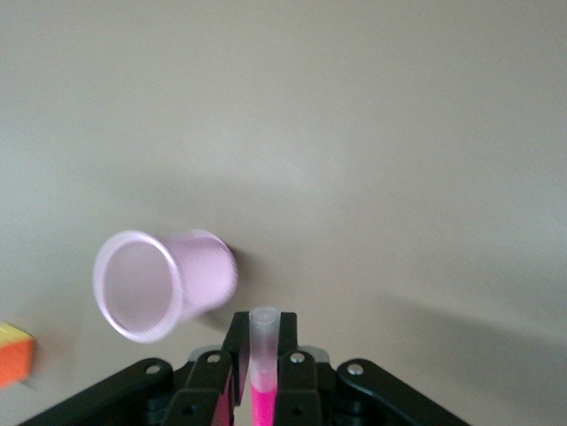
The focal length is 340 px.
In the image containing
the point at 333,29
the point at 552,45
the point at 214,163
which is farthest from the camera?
the point at 214,163

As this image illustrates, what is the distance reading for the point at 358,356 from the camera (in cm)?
31.9

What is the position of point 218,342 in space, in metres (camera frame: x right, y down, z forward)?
(-0.073, 0.136, 0.371)

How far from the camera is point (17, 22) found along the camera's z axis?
0.47m

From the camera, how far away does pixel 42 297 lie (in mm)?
463

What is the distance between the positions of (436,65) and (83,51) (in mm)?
416

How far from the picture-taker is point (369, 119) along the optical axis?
0.31 m

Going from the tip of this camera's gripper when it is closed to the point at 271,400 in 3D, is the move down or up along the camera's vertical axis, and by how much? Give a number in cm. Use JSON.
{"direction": "down", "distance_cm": 2.4}

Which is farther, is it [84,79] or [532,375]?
[84,79]

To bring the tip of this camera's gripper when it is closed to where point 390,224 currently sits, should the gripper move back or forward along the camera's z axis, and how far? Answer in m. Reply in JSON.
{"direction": "forward", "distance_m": 0.143}

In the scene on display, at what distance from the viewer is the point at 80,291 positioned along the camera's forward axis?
0.44 meters

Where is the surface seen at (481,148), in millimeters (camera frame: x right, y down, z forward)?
(161, -56, 281)

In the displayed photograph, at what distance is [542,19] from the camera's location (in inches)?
10.46

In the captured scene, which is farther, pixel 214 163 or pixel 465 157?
pixel 214 163

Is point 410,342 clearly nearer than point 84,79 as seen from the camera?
Yes

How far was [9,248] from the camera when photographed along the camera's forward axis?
0.48 metres

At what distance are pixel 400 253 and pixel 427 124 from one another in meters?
0.11

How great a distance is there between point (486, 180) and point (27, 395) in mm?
625

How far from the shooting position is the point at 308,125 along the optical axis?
33.2cm

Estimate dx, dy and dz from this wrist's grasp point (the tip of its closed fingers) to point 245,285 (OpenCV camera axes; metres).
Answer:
(-0.032, 0.009, 0.194)

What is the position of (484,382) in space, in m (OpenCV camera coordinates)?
(0.165, 0.138, 0.284)

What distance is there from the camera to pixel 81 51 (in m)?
0.43

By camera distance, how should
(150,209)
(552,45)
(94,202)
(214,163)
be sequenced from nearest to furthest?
1. (552,45)
2. (214,163)
3. (150,209)
4. (94,202)

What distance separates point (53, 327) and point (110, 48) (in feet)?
1.21

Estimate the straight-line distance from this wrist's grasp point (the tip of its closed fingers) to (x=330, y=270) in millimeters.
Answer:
171

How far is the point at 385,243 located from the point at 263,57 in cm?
22.0

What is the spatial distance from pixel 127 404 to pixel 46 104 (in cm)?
49.4
